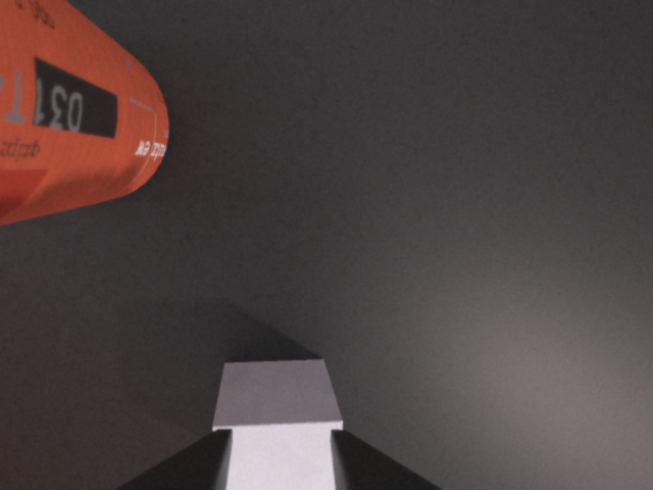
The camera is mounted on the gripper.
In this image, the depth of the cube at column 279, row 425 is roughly 5.9 in.
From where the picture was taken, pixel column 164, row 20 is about 6.3 in away.
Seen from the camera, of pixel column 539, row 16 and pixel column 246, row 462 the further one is pixel column 539, row 16.
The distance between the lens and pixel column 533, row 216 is 8.0 in.
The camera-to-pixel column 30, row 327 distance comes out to 6.9 in.
